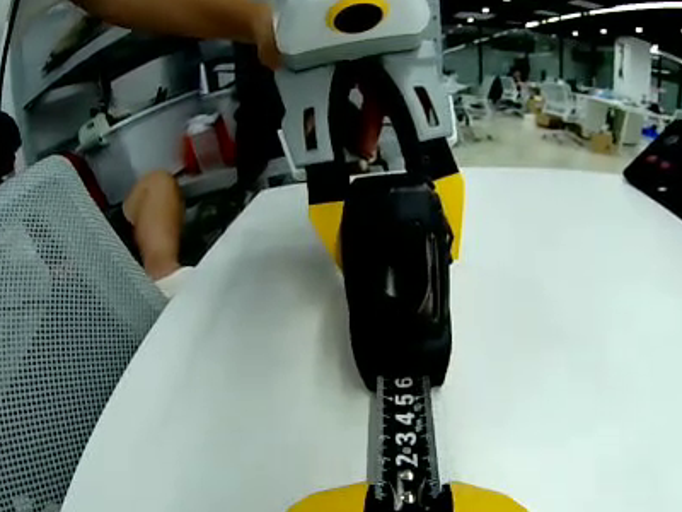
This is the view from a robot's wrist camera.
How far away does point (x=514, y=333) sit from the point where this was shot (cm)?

17.9 cm

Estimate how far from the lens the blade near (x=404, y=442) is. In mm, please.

119 mm

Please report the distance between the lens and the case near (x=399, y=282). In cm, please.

14.0 cm

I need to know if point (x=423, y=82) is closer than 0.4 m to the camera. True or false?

true

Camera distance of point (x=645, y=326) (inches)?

6.3 in

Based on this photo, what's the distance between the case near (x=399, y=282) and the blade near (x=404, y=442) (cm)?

6.2 cm

